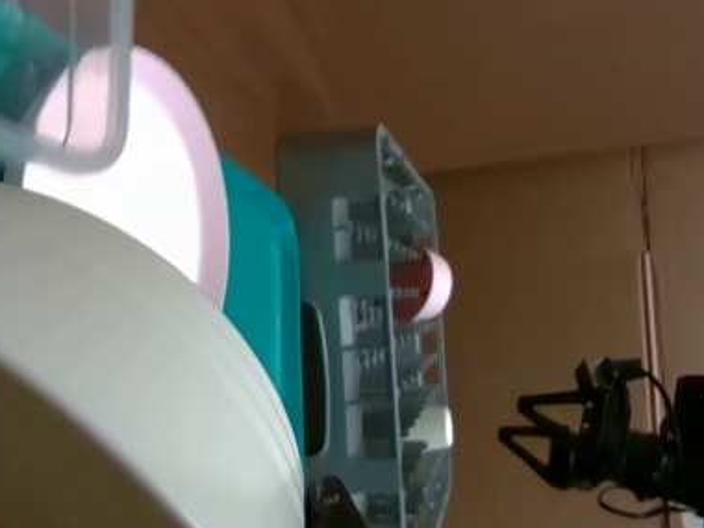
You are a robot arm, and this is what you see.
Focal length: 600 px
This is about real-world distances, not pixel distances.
Give me the direct distance from point column 438, row 380 to point column 610, row 334. Approximately 31.3 centimetres.
Roughly how far is point column 362, row 501 from point column 336, row 423 in the actual scene? It comes to 7.8 centimetres.
Which is nearer to us in this shot, point column 347, row 319 or point column 610, row 334? Point column 347, row 319.
If you stretched a string from point column 228, row 88 straight to point column 347, row 319, how long would it be? Roughly 23.8 centimetres in a straight line.
I want to know how far point column 362, row 501 is from the camera. 57.1 centimetres or so.
